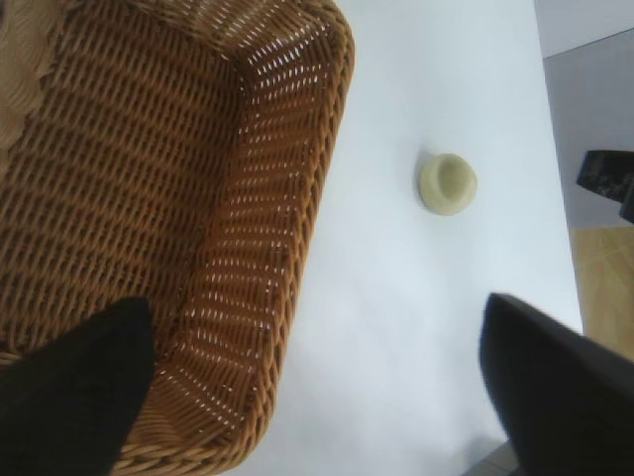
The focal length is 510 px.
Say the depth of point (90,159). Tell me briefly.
I'd say 29.8 cm.

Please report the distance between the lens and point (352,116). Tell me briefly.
45.6 cm or so.

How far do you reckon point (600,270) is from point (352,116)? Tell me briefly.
They're about 219.2 cm apart.

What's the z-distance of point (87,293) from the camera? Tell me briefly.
Roughly 28.9 cm from the viewpoint.

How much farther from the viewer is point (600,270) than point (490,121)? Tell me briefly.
It's 167.4 cm deeper.

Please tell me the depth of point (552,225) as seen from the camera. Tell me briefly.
That's 66.3 cm.

